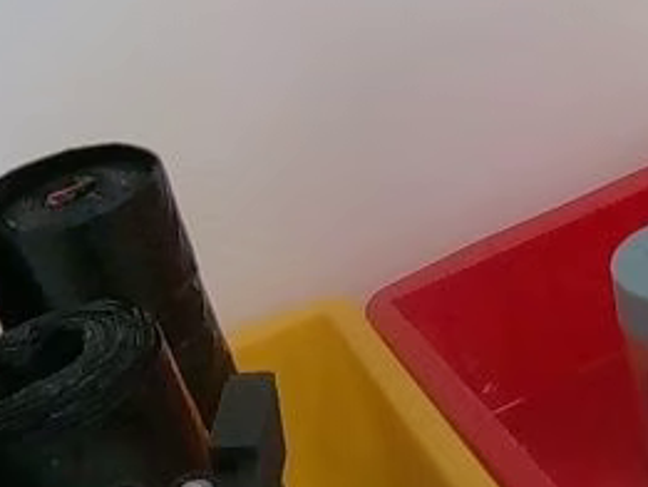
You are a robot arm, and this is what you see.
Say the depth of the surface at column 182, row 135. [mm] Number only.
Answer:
356
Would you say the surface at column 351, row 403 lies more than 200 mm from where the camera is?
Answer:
Yep.
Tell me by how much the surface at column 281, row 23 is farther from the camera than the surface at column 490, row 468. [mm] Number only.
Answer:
89
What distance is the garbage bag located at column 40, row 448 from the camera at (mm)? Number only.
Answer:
162
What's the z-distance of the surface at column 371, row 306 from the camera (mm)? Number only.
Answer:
355
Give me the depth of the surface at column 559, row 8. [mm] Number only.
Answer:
387
